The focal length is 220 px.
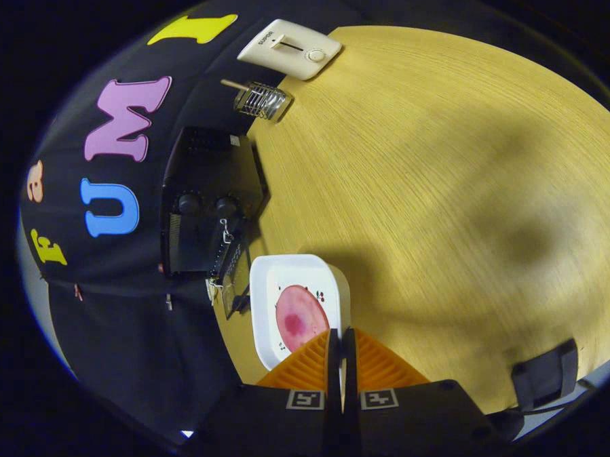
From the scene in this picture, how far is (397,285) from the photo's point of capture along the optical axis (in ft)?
0.614

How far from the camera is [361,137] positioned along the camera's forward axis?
0.759ft

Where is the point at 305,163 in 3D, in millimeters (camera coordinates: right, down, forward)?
(-3, -111, 316)

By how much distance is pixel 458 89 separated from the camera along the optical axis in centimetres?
13.2

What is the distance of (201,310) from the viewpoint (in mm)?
984

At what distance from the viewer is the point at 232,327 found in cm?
62.0

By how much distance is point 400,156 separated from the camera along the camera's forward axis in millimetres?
190

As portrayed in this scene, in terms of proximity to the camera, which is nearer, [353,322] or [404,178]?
[404,178]

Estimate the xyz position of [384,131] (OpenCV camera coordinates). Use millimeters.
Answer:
(79, -121, 206)

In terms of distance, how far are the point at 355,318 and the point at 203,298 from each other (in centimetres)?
104.9

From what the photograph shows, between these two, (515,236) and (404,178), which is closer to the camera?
(515,236)

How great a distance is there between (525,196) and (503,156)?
3.9cm

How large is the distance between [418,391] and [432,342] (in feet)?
0.435

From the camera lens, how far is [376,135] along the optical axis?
0.213 meters

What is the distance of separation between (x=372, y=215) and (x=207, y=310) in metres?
1.094

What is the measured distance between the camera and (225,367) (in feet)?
2.686

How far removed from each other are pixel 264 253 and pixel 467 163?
0.351 m

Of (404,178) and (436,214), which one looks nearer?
(436,214)

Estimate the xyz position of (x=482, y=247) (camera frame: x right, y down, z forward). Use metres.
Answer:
(0.132, 0.015, 0.127)

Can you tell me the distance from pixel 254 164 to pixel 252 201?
95 millimetres

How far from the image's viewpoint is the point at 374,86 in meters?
0.217
